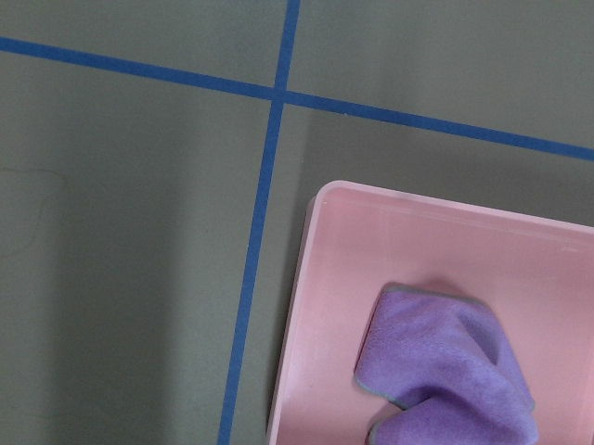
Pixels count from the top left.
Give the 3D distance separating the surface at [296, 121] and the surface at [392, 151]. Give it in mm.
around 84 millimeters
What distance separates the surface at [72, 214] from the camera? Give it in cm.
around 33.8 centimeters
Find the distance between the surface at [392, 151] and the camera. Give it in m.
around 0.359 meters
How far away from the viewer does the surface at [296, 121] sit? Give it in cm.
around 34.9 centimeters
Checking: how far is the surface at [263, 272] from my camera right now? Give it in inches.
around 14.0 inches
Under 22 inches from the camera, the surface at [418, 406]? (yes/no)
yes
